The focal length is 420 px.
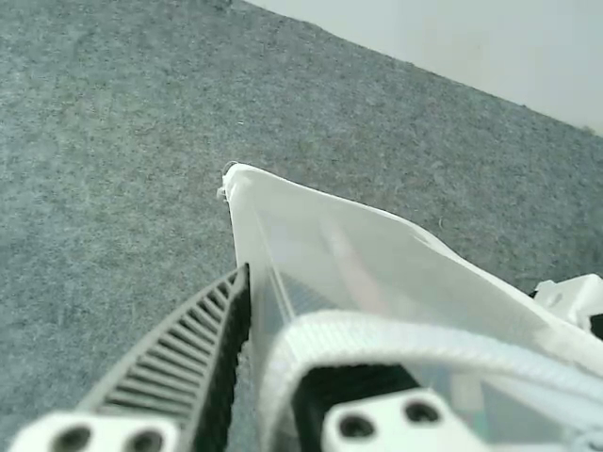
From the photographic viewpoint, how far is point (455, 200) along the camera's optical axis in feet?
1.067

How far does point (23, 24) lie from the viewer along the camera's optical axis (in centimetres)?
34.2

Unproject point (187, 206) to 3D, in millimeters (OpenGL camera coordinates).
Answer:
(-76, 16, -289)

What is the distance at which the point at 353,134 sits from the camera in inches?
13.45

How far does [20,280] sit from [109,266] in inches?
1.95

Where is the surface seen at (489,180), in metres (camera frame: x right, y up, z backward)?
(0.150, 0.040, -0.338)

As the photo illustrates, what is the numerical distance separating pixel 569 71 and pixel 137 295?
1.319 ft

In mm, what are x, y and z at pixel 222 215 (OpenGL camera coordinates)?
(-53, 11, -290)

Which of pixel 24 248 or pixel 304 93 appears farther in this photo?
pixel 304 93

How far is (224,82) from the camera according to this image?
1.136ft

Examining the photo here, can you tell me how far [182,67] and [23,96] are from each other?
117mm

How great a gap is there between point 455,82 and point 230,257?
0.857ft

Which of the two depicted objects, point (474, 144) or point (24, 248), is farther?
point (474, 144)

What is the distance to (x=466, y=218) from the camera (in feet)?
1.042

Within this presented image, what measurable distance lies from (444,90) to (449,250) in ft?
0.514

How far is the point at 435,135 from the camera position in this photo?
13.87 inches

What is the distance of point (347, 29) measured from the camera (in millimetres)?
392

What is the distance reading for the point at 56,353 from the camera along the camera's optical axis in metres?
0.238

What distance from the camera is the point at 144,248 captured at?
0.890ft

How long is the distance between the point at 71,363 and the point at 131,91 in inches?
7.94
